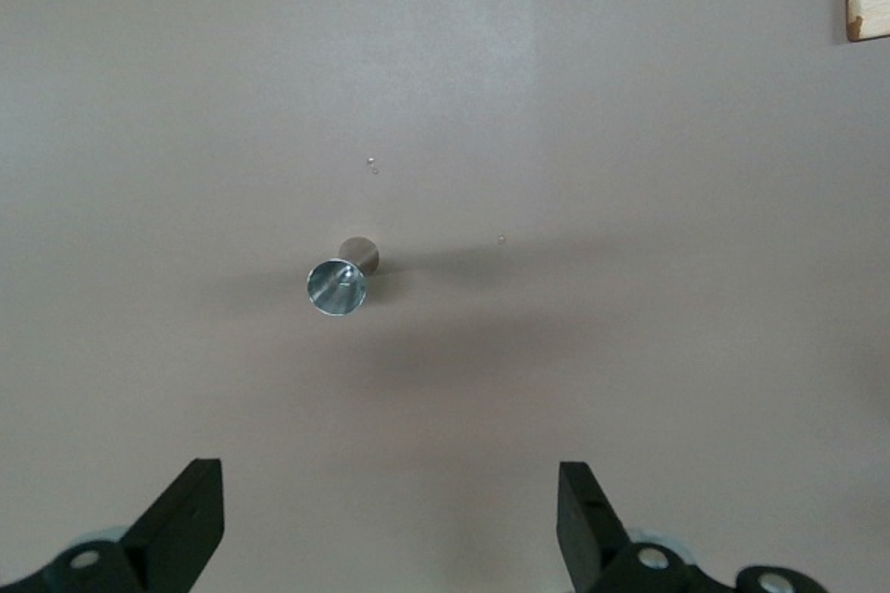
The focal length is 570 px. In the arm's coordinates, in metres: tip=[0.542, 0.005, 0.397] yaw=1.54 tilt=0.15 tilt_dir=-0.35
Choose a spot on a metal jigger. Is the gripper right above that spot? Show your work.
Metal jigger: pixel (338, 286)
Where the gripper would land: (439, 222)
Error right in the picture ≈ -0.079 m
Error up in the picture ≈ -0.032 m
Picture right, in the arm's axes = (cos(yaw), sin(yaw)) = (cos(1.54), sin(1.54)) = (0.031, 1.000)
Picture up, in the arm's axes = (-sin(yaw), cos(yaw)) = (-1.000, 0.031)
Move = error right × picture right + error up × picture up = -0.079 × (0.031, 1.000) + (-0.032) × (-1.000, 0.031) = (0.030, -0.080) m
New position = tip + move = (0.542, 0.005) + (0.030, -0.080) = (0.572, -0.075) m
Distance to move = √(0.030² + (-0.080)²) = 0.085 m
Lined up (within 0.02 m)? 0.085 ≥ 0.02, so no
